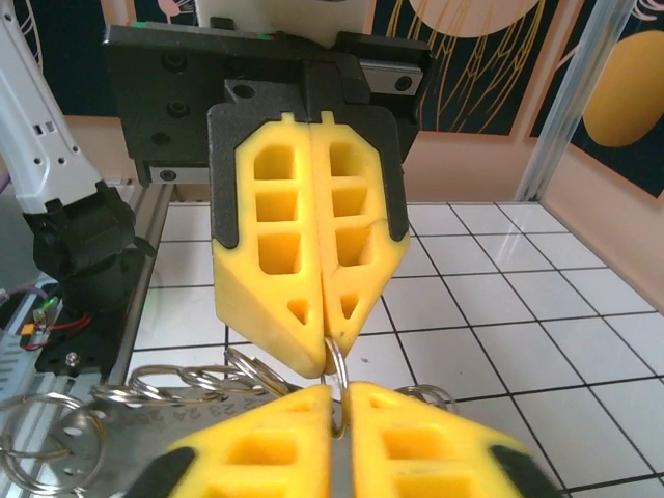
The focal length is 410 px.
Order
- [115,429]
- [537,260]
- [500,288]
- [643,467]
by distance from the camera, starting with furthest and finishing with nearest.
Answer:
[537,260], [500,288], [643,467], [115,429]

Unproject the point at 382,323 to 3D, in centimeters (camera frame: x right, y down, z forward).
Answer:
(6.3, 8.7, 51.0)

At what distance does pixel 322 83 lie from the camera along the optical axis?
0.386 feet

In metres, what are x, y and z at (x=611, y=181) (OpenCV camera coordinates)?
(0.484, -0.125, 0.701)

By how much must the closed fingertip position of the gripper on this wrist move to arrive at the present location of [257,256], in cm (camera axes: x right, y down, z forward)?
(-2.0, -3.4, 0.5)

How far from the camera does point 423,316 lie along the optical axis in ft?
1.73

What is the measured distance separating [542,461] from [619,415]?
12.3 cm

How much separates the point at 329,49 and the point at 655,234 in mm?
705

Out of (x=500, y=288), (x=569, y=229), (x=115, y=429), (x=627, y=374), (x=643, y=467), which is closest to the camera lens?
(x=115, y=429)

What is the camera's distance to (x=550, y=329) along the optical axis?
1.748 ft

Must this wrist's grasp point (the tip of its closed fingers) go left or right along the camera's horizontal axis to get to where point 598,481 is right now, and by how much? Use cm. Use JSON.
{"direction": "right", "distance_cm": 24.5}

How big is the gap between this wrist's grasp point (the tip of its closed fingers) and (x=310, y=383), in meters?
0.35

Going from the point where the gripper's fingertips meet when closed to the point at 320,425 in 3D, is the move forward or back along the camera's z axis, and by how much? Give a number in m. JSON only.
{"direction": "back", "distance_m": 0.023}

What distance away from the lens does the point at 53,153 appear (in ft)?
1.20

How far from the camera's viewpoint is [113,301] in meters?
0.46

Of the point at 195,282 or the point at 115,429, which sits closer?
the point at 115,429

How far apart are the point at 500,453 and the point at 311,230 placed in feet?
0.20

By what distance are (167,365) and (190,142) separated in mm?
339

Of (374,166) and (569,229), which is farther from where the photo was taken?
(569,229)

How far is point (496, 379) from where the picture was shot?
459mm

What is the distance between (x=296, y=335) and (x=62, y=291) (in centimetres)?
43.8

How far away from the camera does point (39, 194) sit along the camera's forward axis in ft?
1.18

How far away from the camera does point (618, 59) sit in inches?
26.79

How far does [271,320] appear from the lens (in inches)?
3.85

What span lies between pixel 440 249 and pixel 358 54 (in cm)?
54.4

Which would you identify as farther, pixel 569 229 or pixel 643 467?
pixel 569 229

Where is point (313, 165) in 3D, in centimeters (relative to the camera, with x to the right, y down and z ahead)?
(-0.5, -2.3, 10.7)
